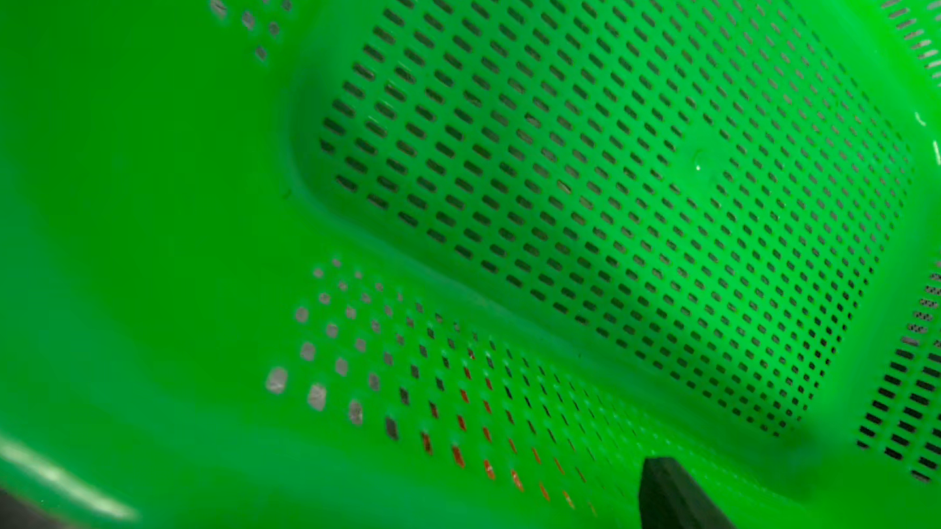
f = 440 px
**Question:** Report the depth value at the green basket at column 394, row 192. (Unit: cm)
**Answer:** It's roughly 13.7 centimeters from the lens.

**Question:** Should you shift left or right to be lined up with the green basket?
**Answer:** From what I can see, left.

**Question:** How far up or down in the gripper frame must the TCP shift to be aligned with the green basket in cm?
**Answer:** Just 3.9 centimeters up.

